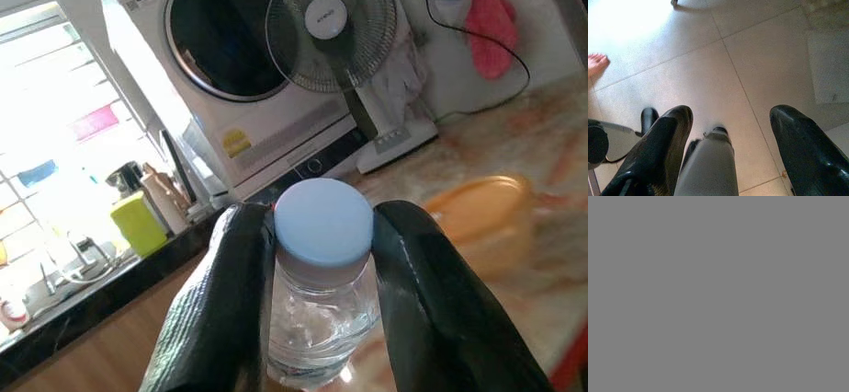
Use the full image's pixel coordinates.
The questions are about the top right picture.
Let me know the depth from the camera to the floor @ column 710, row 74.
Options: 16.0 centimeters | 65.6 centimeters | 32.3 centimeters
65.6 centimeters

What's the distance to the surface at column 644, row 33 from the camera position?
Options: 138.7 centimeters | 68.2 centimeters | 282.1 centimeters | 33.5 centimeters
68.2 centimeters

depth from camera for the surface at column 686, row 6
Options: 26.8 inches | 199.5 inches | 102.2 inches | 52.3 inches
26.8 inches

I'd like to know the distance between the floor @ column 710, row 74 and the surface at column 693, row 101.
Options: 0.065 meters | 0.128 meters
0.128 meters

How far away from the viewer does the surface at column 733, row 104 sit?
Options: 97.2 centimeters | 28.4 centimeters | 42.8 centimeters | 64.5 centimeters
64.5 centimeters

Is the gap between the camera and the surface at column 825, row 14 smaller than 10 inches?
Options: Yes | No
No

